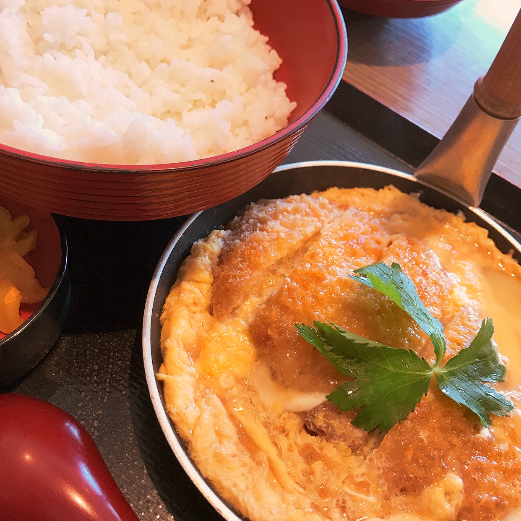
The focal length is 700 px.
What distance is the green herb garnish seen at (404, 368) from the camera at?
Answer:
Close to 25.3 cm.
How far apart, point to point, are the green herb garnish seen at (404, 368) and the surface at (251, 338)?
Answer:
Around 6.0 cm, point to point.
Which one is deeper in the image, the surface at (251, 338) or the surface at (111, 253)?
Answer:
The surface at (111, 253) is further away.
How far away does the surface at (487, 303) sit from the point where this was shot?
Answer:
I'd say 29.7 cm.
